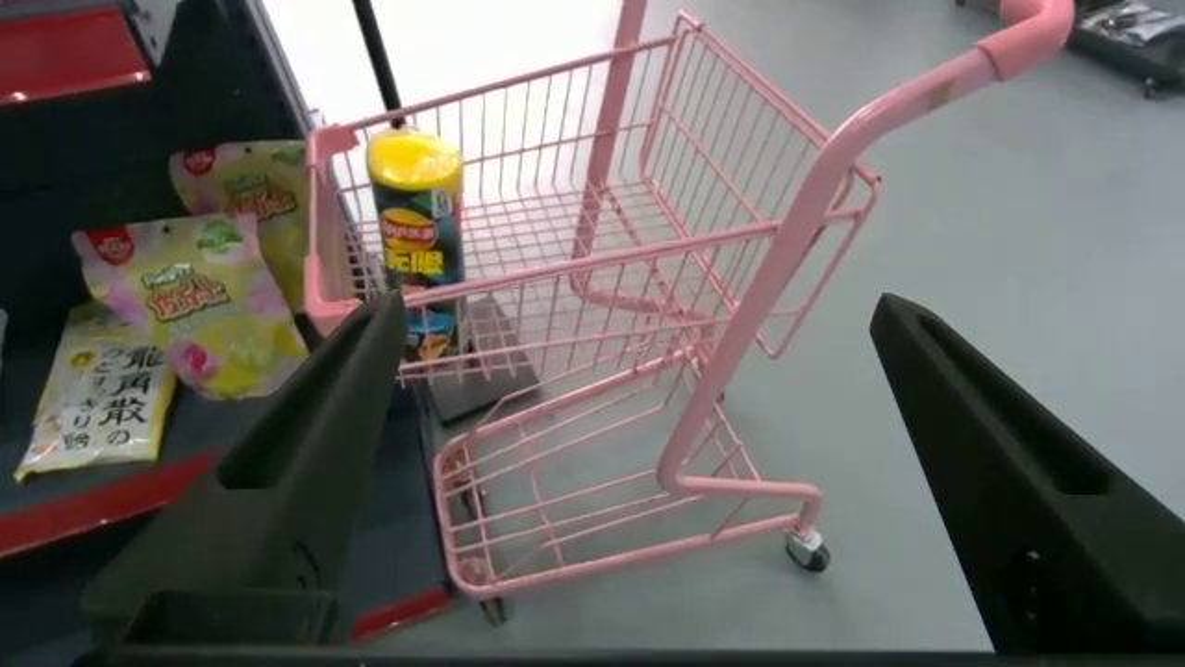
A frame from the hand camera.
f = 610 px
Before the grasp: does the yellow lid fit within a 3 cm grip aperture?
Options: No | Yes
No

